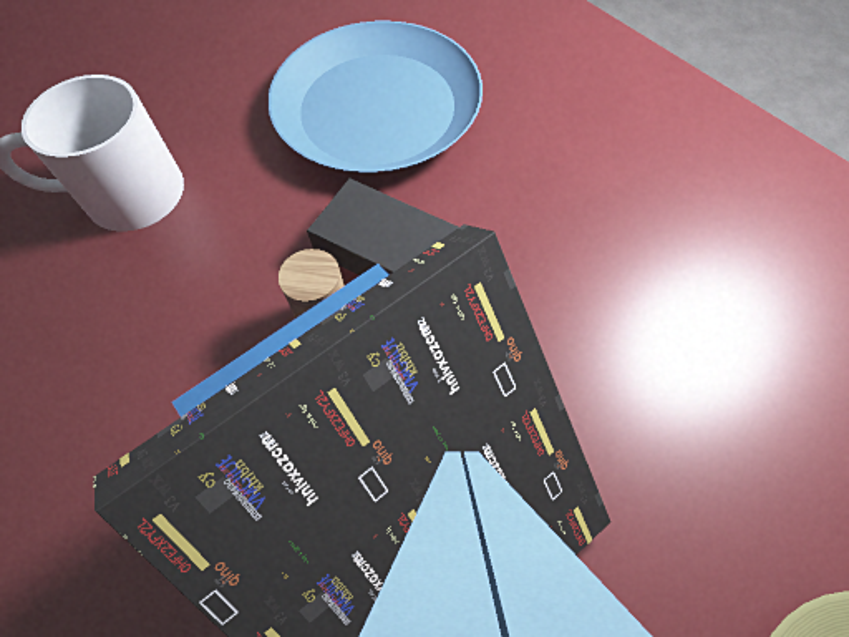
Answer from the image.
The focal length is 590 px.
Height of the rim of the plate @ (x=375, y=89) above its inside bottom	18 millimeters
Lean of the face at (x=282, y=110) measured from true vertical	50°
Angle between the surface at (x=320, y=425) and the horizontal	53°
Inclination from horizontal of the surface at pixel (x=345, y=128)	0°
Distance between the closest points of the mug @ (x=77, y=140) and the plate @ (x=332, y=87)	83 millimeters
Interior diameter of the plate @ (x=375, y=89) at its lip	175 millimeters
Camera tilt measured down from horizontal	62°
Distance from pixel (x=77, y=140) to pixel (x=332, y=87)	208 millimeters
